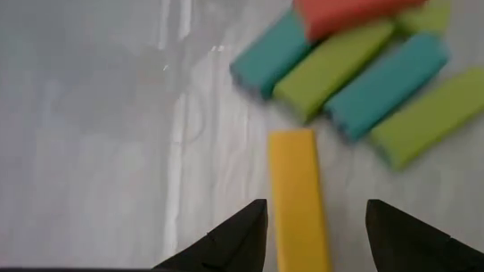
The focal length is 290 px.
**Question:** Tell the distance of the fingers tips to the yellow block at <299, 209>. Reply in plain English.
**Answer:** approx 2.3cm

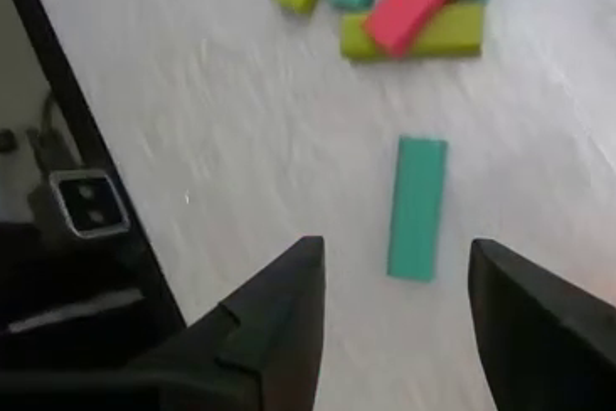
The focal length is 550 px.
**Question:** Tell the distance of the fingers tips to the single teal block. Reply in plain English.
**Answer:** approx 18.8cm

